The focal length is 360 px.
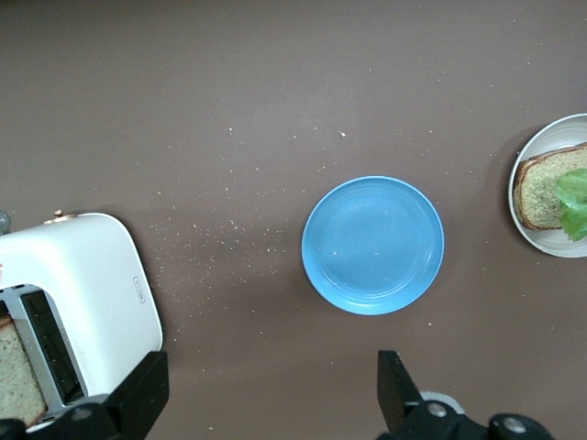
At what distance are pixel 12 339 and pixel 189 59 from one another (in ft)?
1.27

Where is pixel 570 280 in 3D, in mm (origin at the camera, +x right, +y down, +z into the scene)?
(413, 86, 531)

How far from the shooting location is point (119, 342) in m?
0.40

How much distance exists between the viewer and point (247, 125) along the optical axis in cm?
48.7

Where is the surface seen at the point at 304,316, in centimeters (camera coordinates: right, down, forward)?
(1.1, 13.9, 53.3)

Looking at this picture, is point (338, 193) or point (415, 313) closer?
point (338, 193)

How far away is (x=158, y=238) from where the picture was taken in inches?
20.05

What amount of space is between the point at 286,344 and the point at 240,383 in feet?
0.32

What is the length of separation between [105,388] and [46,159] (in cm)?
32.2

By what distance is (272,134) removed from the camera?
19.29 inches

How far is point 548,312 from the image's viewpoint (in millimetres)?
539

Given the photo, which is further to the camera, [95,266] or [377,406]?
[377,406]

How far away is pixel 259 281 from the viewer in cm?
52.3

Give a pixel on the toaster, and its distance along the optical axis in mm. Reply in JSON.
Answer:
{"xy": [88, 276], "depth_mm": 382}

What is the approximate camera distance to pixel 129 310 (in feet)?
1.45

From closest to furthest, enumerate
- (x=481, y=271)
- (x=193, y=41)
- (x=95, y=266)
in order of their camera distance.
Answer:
(x=95, y=266) → (x=193, y=41) → (x=481, y=271)

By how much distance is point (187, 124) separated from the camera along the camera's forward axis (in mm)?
485

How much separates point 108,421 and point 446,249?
19.76 inches
